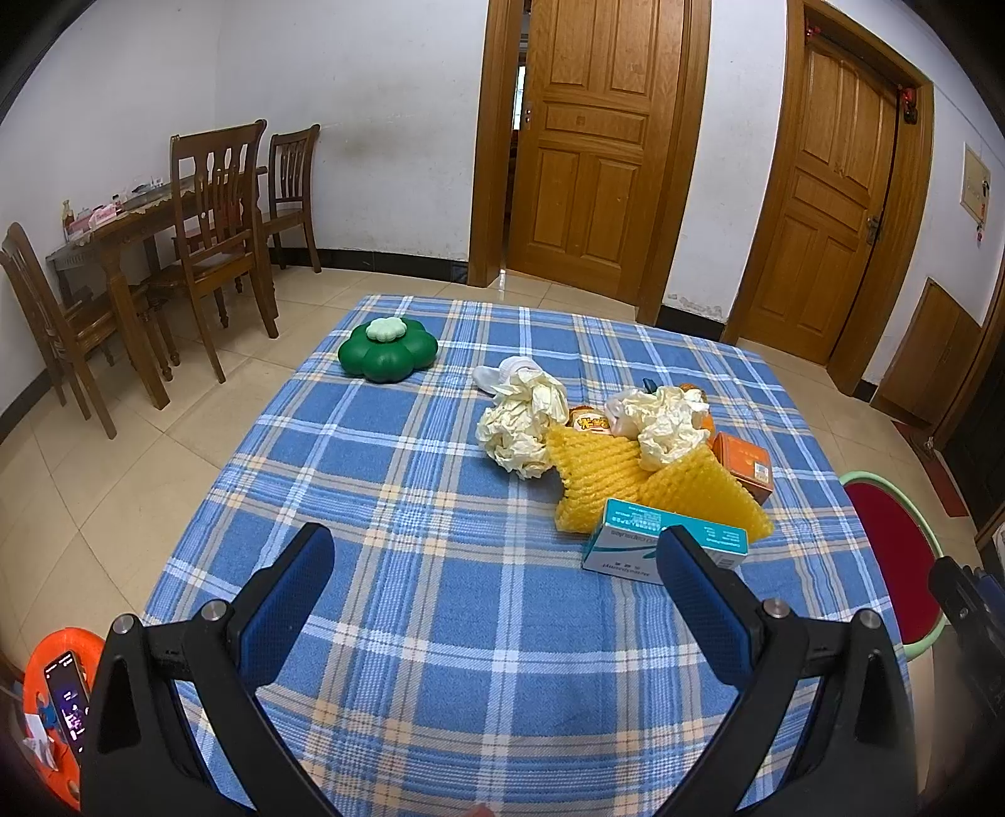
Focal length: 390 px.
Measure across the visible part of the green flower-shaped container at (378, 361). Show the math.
Real span ≈ 9.6 cm
Opposite edges: (338, 358), (437, 344)
Apparent span = sqrt((437 - 338)^2 + (358 - 344)^2) = 100 px
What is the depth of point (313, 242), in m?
1.939
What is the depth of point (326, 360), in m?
0.367
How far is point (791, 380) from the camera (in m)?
1.555
